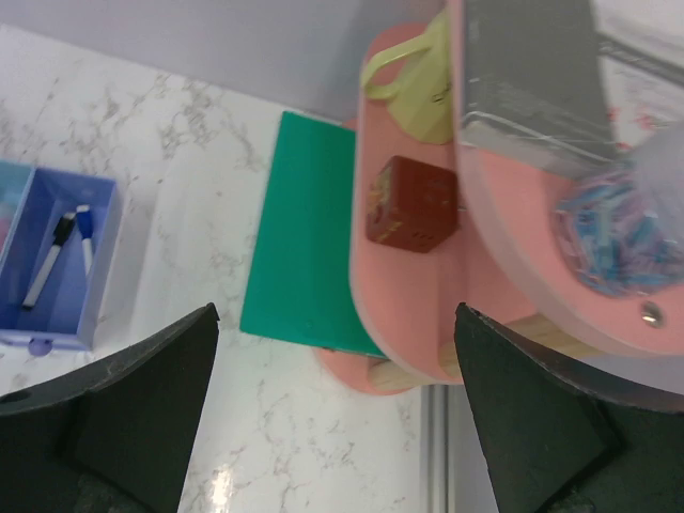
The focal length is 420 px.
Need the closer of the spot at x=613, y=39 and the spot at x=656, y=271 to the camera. the spot at x=656, y=271
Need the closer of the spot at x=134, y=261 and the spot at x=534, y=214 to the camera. the spot at x=534, y=214
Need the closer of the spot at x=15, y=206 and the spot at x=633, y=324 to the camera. the spot at x=633, y=324
